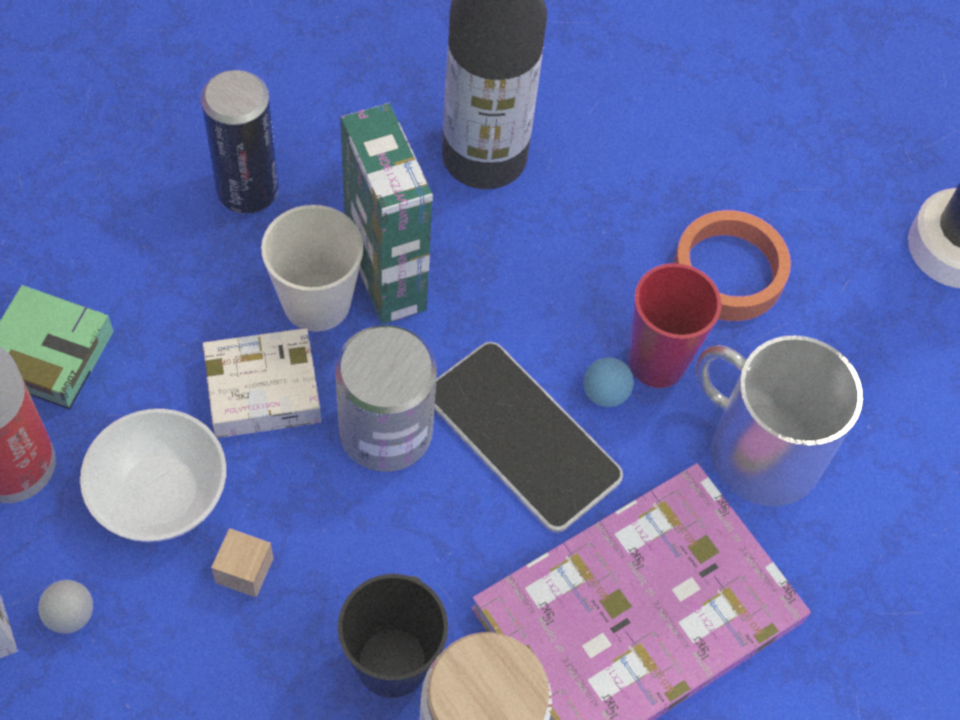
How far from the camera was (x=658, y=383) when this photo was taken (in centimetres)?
123.5

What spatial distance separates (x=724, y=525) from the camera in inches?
45.79

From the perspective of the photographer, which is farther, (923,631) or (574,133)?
(574,133)

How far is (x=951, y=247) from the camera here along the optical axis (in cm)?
128.3

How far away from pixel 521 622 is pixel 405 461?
0.157m

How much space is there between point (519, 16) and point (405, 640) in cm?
47.4

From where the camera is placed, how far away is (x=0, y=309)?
48.99 inches

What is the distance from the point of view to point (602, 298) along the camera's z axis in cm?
128.1

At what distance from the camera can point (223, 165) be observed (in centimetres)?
123.9

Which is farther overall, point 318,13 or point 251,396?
point 318,13

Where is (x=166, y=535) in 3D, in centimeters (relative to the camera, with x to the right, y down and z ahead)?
(-23.1, 12.9, 112.3)

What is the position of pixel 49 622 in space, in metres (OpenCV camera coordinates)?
(-0.309, 0.188, 1.094)

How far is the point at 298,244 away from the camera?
1.236 meters

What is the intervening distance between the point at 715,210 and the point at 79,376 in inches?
21.85

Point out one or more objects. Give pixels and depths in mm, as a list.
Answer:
- mug (789,404): 1227 mm

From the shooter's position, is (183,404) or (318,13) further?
(318,13)

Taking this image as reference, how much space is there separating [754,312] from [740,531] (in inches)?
8.05

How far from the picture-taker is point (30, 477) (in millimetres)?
1146
